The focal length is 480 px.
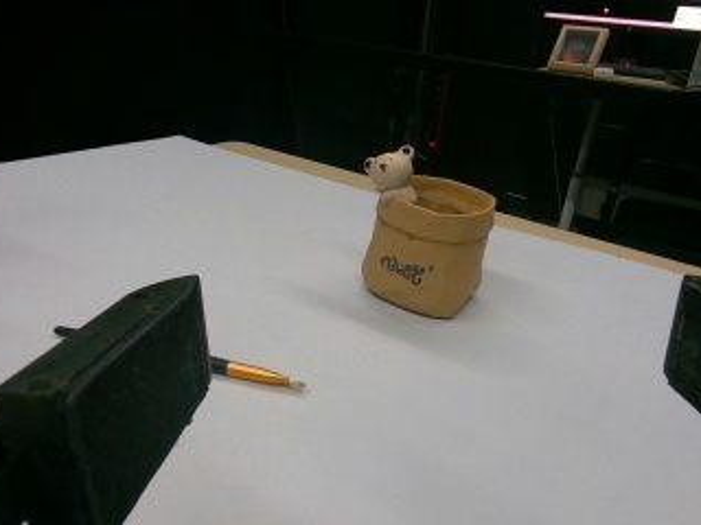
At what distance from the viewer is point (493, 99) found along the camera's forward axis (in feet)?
6.428

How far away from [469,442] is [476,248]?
12.6cm

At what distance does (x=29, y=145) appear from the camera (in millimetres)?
1245

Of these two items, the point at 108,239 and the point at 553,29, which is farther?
the point at 553,29

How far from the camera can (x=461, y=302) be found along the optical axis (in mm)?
317

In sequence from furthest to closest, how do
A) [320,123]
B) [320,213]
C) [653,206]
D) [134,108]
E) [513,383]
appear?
[320,123]
[134,108]
[653,206]
[320,213]
[513,383]

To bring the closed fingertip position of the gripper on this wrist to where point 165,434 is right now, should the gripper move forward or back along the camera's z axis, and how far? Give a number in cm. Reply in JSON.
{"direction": "back", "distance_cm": 3.5}

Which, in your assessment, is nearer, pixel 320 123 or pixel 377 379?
pixel 377 379

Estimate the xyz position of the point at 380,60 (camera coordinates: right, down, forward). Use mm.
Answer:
(80, -536, 1253)

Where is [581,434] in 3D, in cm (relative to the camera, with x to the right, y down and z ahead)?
(11.7, 8.7, 23.1)

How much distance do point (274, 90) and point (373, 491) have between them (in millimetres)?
1600

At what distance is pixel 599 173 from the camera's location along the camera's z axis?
1540 mm

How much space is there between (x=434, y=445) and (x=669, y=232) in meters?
1.099

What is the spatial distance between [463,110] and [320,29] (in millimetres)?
773

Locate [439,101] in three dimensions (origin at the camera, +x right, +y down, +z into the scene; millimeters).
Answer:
(399, -720, 2095)

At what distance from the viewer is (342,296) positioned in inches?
13.44

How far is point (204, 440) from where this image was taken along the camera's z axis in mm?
225

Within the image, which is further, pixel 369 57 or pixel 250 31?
pixel 250 31

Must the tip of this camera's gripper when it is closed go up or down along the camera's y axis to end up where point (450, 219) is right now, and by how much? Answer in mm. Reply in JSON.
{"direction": "up", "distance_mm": 32}

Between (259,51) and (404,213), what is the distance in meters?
1.432

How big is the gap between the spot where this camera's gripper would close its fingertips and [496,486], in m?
0.139

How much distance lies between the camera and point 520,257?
0.408m

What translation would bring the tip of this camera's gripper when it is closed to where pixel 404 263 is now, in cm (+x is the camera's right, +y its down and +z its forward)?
(1.6, -0.6, 19.7)

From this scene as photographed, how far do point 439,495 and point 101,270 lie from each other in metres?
0.284

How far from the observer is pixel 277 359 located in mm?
277

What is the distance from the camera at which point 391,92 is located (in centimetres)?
173.6

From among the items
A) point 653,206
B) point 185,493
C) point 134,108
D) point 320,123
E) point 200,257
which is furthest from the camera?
point 320,123
